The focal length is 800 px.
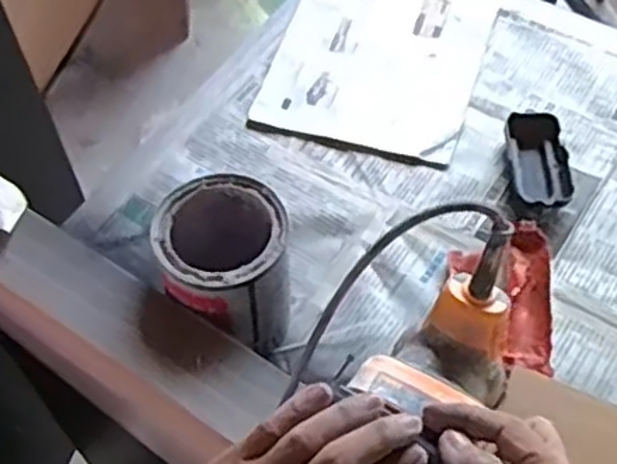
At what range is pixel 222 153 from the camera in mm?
822

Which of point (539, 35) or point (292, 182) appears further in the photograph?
point (539, 35)

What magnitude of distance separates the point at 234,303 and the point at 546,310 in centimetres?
27.9

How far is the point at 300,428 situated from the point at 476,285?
141mm

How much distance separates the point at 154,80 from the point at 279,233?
1.49 meters

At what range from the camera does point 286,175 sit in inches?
31.47

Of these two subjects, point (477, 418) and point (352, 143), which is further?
point (352, 143)

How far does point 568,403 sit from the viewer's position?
0.67 meters

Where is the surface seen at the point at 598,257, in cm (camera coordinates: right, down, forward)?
(25.9, 2.3, 74.4)

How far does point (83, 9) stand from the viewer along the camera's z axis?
209.6cm

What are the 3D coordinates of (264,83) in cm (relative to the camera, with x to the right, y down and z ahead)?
(-4.8, -15.7, 86.2)

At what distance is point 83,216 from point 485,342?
0.43 meters

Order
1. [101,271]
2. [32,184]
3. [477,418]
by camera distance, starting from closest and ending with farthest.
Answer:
1. [477,418]
2. [101,271]
3. [32,184]

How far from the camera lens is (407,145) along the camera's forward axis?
32.10 inches

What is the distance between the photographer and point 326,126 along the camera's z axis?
832 millimetres

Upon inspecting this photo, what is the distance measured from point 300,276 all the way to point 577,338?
0.789ft

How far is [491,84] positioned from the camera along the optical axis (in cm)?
85.6

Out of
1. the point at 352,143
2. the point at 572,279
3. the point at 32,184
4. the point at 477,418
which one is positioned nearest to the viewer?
the point at 477,418

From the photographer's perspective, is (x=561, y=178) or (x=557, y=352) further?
(x=561, y=178)

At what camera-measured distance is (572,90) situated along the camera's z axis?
851mm

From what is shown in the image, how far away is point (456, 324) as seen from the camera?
0.51 meters

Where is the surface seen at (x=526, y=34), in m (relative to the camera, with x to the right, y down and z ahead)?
(0.233, -0.212, 0.899)
